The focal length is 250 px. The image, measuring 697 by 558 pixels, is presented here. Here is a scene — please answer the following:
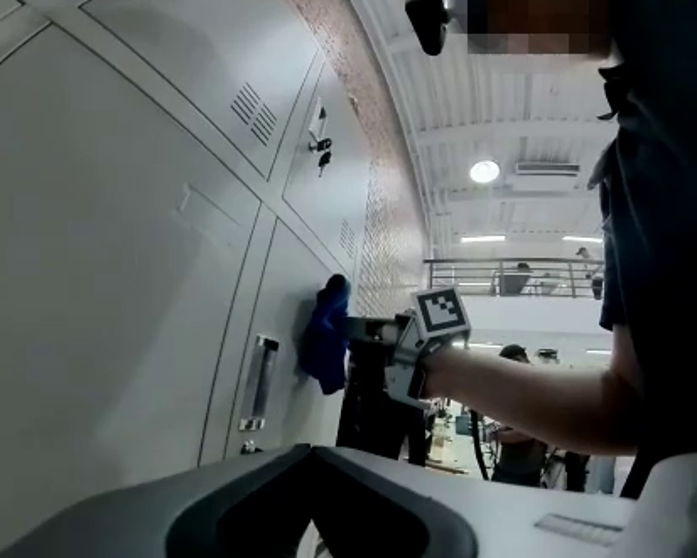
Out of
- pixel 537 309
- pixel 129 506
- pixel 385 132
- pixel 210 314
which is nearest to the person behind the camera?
pixel 129 506

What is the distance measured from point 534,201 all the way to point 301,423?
6282 mm

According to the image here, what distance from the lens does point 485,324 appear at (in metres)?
5.106

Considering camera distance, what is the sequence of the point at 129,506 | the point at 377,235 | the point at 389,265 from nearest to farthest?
the point at 129,506 → the point at 377,235 → the point at 389,265

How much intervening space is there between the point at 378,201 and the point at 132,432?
257.4cm

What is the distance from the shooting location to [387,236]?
9.010ft

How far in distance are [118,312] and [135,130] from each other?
0.454 ft

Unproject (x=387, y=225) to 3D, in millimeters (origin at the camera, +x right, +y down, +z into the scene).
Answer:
(413, -575, 2745)

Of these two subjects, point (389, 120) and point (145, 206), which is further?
point (389, 120)

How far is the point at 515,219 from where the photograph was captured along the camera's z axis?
5.405 m

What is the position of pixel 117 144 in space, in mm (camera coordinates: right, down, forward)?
(-157, -105, 131)

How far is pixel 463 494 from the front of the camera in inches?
2.28

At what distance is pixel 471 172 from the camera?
4827 millimetres

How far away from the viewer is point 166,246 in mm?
168

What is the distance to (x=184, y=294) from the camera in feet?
0.591

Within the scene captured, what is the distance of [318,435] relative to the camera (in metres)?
0.365

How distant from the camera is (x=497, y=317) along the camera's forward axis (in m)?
5.074

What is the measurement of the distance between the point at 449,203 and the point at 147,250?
6106 mm

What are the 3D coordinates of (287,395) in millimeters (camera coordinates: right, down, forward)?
(-78, 152, 301)

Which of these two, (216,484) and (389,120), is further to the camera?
(389,120)

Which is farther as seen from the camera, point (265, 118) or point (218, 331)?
point (265, 118)

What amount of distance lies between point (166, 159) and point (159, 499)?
22.6 centimetres

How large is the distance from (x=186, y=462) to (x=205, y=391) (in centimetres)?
6.7
